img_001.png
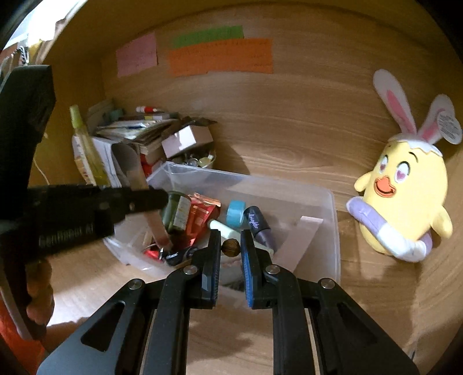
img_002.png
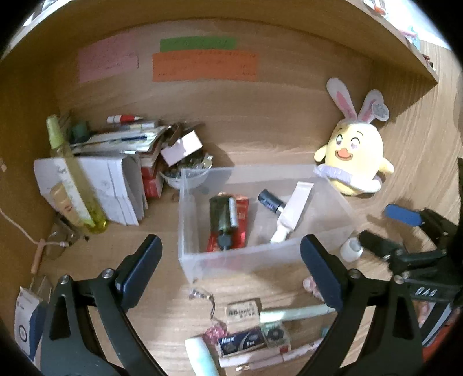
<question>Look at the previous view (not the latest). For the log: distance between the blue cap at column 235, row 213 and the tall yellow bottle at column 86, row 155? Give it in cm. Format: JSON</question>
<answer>{"estimate_cm": 30.9}</answer>
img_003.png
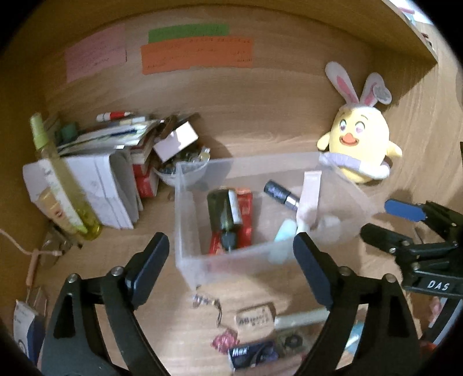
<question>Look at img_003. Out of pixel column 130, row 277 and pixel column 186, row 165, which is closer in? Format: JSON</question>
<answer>{"estimate": "pixel column 130, row 277"}</answer>
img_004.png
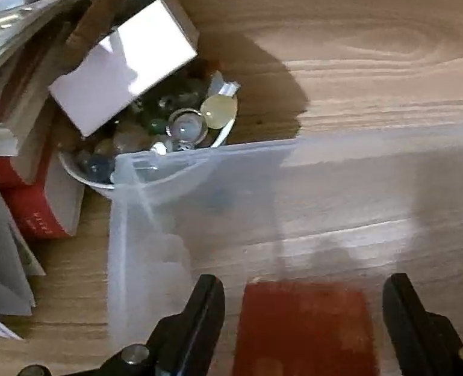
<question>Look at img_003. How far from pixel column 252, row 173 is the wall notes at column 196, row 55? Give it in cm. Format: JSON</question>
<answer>{"estimate_cm": 24.0}</answer>
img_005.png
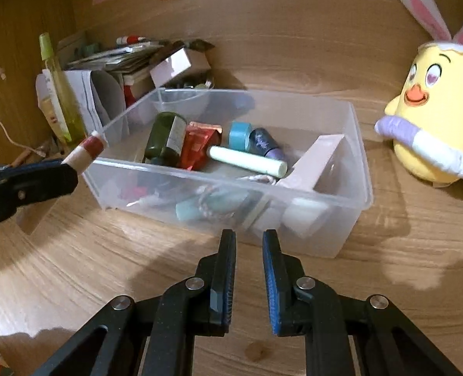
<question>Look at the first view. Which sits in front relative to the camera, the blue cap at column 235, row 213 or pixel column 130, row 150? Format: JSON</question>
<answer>{"estimate": "blue cap at column 235, row 213"}</answer>
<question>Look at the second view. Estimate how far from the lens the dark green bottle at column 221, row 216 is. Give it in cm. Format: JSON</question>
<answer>{"estimate_cm": 24.5}</answer>
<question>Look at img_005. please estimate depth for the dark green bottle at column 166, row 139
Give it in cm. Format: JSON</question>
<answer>{"estimate_cm": 24.8}</answer>
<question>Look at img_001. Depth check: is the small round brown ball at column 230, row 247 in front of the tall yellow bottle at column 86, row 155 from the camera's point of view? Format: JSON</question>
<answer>{"estimate": true}</answer>
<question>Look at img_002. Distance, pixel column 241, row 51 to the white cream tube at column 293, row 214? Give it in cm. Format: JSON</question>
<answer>{"estimate_cm": 32.0}</answer>
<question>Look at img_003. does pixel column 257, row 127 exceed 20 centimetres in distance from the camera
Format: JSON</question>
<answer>{"estimate": true}</answer>
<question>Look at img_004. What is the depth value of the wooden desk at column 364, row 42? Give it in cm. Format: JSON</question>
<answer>{"estimate_cm": 24.0}</answer>
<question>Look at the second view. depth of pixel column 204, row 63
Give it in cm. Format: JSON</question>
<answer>{"estimate_cm": 27.8}</answer>
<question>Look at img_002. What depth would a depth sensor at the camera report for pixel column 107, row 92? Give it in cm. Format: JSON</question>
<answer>{"estimate_cm": 26.7}</answer>
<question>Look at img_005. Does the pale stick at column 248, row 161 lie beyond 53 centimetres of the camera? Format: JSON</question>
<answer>{"estimate": false}</answer>
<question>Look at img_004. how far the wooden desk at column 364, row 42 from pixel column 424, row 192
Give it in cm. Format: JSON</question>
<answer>{"estimate_cm": 11.9}</answer>
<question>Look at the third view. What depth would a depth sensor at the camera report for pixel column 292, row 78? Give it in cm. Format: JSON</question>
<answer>{"estimate_cm": 30.8}</answer>
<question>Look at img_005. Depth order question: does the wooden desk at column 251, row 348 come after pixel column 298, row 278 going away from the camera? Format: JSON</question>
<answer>{"estimate": true}</answer>
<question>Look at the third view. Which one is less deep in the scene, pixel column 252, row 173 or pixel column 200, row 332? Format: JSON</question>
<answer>{"estimate": "pixel column 200, row 332"}</answer>
